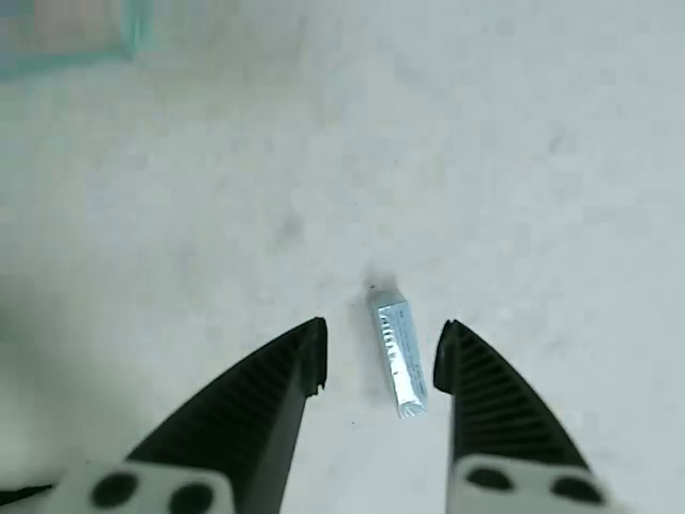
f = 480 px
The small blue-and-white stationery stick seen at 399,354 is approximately 0.017 m in width.
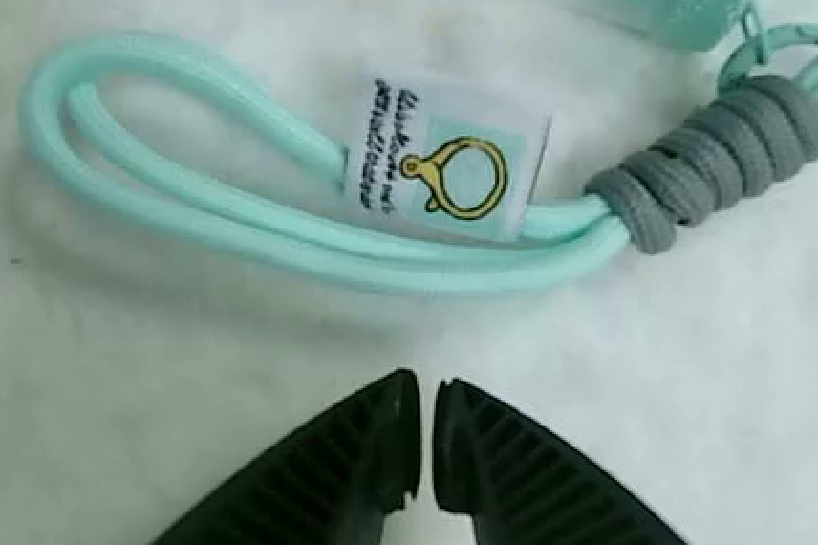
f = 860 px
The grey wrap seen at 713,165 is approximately 0.017 m in width.
